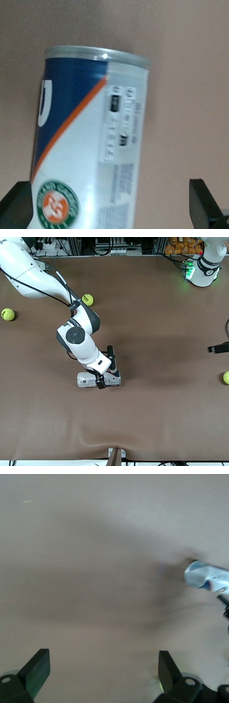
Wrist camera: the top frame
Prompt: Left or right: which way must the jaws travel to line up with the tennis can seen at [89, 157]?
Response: Left

